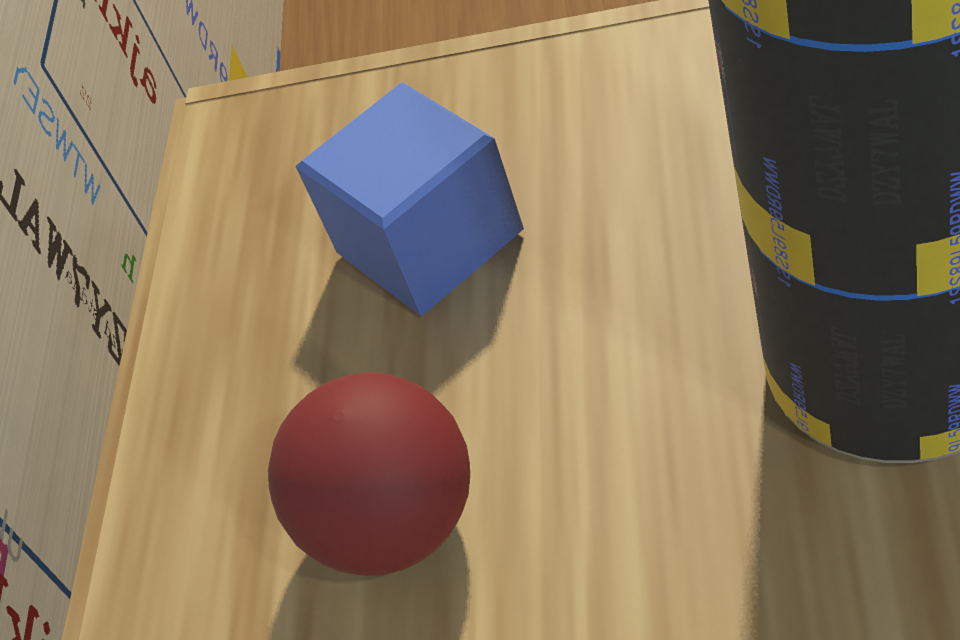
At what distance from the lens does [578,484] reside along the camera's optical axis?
29.7cm

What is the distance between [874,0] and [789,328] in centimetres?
8.2

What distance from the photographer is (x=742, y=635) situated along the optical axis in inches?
10.52

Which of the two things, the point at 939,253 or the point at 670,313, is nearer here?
the point at 939,253

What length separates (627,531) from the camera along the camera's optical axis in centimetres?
28.7

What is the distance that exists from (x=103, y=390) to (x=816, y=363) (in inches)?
16.91

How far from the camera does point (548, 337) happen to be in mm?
323

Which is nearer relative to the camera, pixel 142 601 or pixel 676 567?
pixel 676 567

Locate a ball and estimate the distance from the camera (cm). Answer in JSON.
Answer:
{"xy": [369, 474], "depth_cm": 26.6}

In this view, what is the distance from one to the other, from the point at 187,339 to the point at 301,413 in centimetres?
8.3

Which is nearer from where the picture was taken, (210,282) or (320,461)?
(320,461)

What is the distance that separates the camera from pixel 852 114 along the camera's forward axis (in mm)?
210

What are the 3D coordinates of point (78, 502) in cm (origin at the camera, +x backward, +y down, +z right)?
(-58.3, 7.4, -16.2)

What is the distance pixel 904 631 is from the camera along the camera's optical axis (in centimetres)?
26.0

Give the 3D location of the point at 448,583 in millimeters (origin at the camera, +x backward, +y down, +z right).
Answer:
(-289, 53, -6)

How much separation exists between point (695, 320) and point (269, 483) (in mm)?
100

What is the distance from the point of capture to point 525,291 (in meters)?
0.33

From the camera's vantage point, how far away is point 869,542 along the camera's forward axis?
0.27 metres
